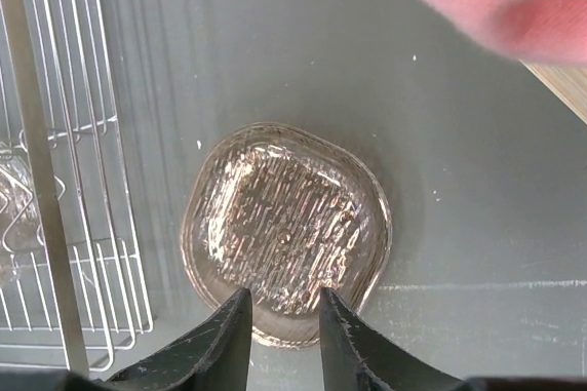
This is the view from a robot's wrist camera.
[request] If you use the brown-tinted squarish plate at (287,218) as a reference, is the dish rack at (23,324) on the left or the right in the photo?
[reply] left
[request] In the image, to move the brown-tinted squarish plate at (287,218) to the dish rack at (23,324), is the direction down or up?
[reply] down
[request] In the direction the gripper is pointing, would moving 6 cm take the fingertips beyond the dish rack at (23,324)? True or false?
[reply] false
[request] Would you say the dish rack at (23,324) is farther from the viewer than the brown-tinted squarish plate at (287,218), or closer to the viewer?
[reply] farther
